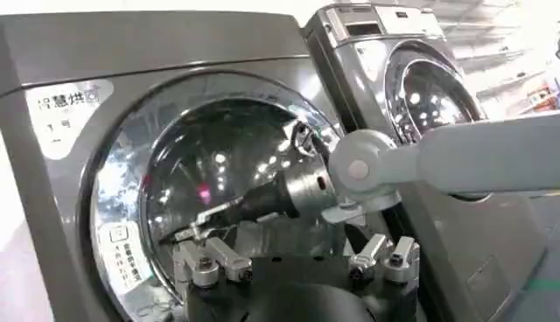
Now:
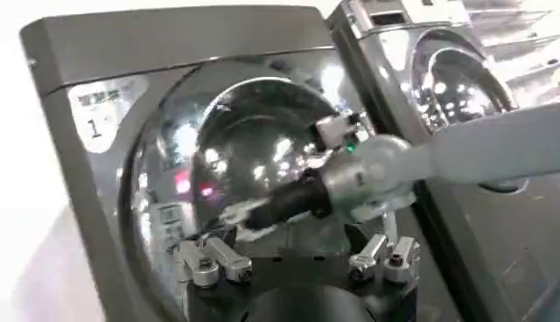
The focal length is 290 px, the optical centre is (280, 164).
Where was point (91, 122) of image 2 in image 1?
[50, 126]
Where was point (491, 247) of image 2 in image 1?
[458, 254]
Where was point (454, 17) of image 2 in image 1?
[428, 29]
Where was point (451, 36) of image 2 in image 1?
[424, 47]
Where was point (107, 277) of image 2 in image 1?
[62, 291]
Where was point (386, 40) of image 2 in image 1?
[361, 50]
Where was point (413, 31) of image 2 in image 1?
[388, 42]
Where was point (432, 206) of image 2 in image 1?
[401, 211]
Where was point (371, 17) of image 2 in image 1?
[347, 27]
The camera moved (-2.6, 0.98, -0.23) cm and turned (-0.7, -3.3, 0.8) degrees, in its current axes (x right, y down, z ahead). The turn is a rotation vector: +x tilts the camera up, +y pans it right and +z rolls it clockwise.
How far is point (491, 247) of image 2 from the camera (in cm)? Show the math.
Same point in image 1: (458, 254)
Lens distortion: small
With the camera's turn undone = (458, 254) rotated by (0.7, 3.3, -0.8) degrees = (482, 251)
Shift in x = 482 - 491 = -9 px, too small to triangulate
Depth ≈ 79.9 cm
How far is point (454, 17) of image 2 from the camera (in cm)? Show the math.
Same point in image 1: (428, 29)
Lens distortion: small
With the camera's turn undone = (428, 29) rotated by (0.7, 3.3, -0.8) degrees = (449, 18)
Shift in x = 449 - 454 = -5 px, too small to triangulate
Depth ≈ 111.3 cm
